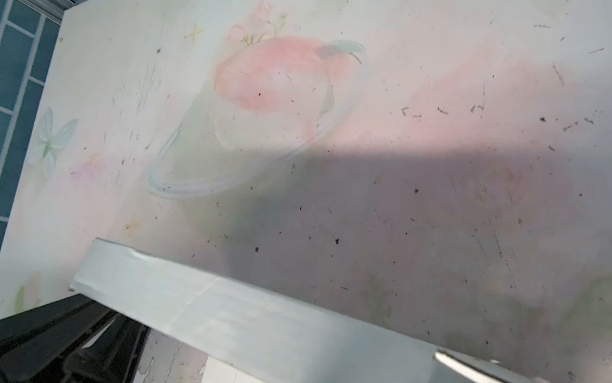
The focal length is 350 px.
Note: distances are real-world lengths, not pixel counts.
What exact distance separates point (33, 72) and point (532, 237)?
2.625 feet

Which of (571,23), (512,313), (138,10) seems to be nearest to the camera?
(512,313)

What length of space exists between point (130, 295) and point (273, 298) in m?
0.080

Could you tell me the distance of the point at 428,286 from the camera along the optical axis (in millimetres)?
229

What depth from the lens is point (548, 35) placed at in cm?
22.8

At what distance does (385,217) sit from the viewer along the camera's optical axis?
262 millimetres

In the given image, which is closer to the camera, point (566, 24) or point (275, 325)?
point (275, 325)

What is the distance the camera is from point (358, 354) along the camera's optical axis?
0.101 m

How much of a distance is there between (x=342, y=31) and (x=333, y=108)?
0.238ft

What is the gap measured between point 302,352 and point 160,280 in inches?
3.36

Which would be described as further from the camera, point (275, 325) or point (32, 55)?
point (32, 55)

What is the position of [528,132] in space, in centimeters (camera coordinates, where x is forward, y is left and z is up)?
(21.8, -15.1, 3.8)

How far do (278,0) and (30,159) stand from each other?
0.454m

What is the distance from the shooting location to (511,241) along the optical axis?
0.674ft

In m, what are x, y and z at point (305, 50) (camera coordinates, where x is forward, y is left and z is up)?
(0.360, -0.004, 0.126)

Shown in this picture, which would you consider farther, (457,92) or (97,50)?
(97,50)

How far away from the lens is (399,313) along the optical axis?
0.236 m

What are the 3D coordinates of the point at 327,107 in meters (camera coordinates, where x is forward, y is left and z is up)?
(0.325, -0.022, 0.068)

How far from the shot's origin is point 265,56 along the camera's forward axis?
391mm

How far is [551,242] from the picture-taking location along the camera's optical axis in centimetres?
19.2

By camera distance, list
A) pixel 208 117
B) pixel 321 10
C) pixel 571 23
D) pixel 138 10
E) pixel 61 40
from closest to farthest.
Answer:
pixel 571 23, pixel 321 10, pixel 208 117, pixel 138 10, pixel 61 40

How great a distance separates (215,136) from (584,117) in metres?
0.333

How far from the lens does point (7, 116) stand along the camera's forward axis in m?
0.683
